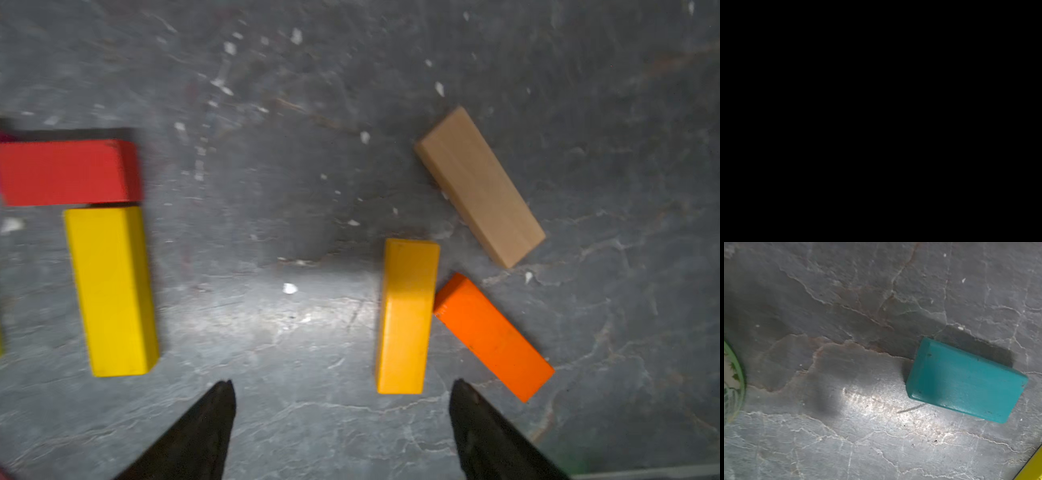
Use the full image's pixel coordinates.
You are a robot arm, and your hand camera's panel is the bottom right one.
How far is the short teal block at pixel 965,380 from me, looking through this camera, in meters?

around 0.116 meters

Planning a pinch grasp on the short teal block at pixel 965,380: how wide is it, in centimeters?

around 3.0 centimeters

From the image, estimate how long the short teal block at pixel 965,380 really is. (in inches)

around 2.5 inches

